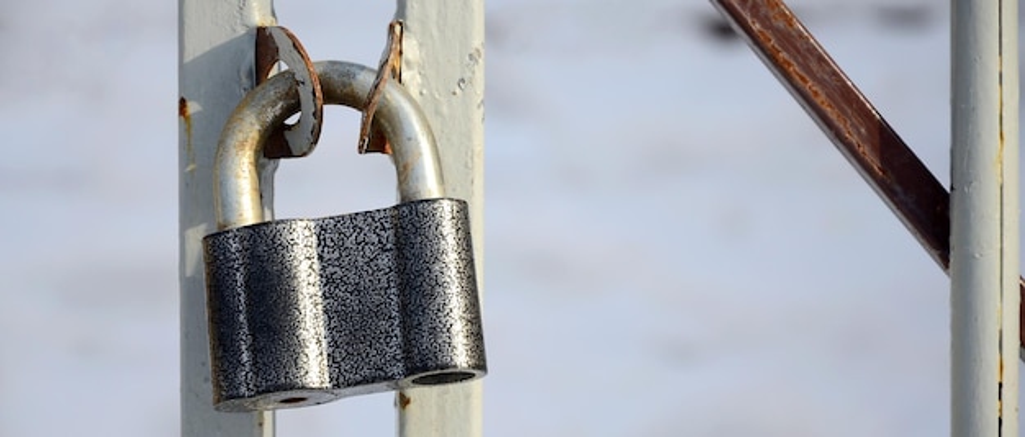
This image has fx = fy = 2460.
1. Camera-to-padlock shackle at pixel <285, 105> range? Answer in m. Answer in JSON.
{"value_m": 0.790}
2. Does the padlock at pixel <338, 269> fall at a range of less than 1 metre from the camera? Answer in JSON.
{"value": true}
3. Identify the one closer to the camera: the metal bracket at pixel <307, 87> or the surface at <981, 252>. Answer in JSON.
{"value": "metal bracket at pixel <307, 87>"}
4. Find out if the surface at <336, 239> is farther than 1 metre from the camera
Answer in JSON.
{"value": false}
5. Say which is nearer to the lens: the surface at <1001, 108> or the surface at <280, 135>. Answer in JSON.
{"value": "surface at <280, 135>"}
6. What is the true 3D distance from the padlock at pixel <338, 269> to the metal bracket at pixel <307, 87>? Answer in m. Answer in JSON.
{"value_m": 0.059}
